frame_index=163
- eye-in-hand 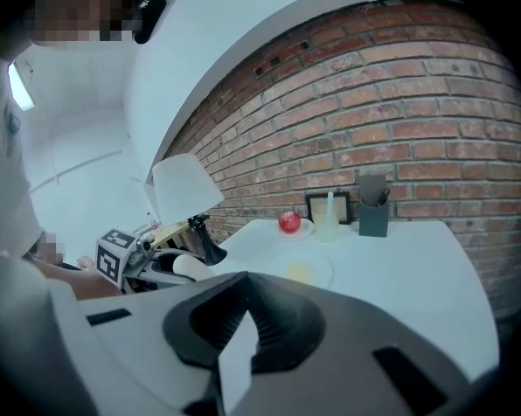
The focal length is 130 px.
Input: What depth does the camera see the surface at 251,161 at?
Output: 53.8 centimeters
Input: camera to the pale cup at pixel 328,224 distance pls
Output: 32.6 centimeters
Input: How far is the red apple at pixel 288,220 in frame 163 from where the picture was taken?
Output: 41.9 centimeters
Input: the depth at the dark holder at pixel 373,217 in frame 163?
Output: 28.6 centimeters
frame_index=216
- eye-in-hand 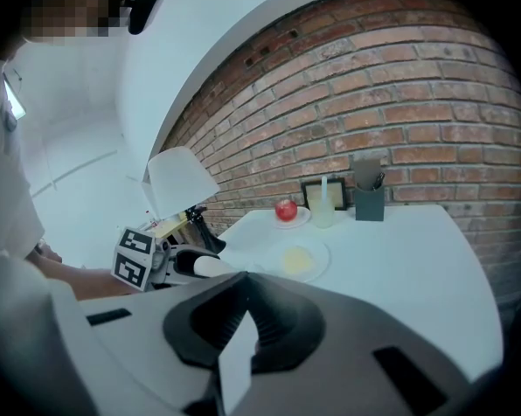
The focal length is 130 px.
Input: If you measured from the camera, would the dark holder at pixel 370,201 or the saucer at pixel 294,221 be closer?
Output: the dark holder
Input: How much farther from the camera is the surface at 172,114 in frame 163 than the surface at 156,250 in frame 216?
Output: 33.0 centimeters
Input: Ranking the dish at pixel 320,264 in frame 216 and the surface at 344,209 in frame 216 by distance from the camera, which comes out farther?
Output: the surface at 344,209 in frame 216
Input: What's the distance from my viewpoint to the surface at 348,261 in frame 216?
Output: 22.8 centimeters
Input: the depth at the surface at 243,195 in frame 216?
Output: 65.9 centimeters
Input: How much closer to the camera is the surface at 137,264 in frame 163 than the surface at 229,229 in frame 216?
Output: 40.1 centimeters
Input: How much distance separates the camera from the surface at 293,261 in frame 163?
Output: 31.6 centimeters
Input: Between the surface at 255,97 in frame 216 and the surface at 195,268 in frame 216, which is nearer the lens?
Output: the surface at 195,268 in frame 216
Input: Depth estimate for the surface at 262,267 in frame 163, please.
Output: 33.7 centimeters
